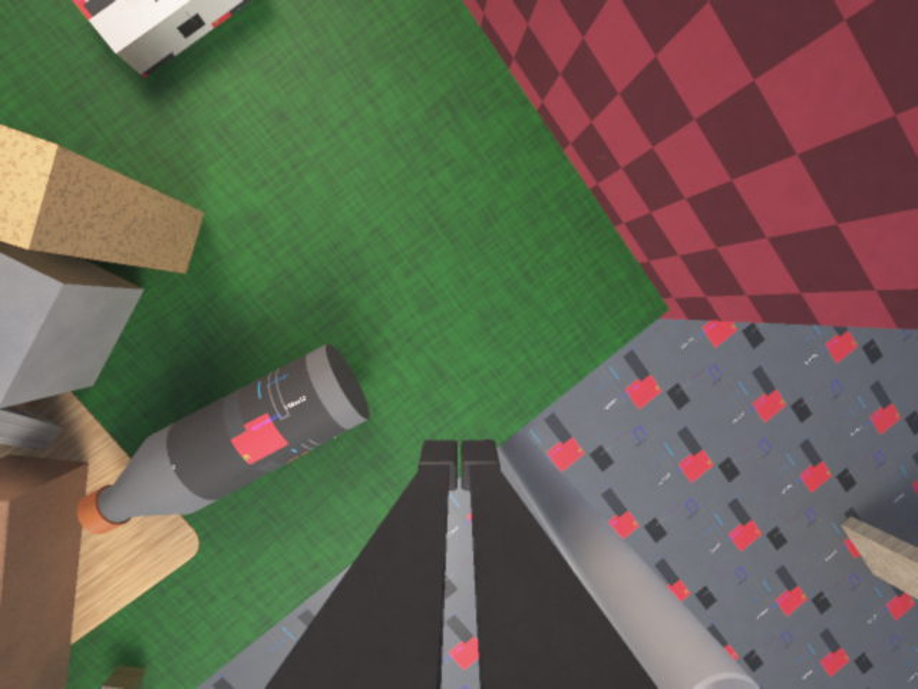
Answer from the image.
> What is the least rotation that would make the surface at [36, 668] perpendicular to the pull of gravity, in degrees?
90 degrees
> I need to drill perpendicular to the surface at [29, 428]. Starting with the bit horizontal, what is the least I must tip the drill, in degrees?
0 degrees
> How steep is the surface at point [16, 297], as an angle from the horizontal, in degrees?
0 degrees
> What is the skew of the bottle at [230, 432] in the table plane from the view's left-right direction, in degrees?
27 degrees
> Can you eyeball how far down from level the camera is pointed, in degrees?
82 degrees
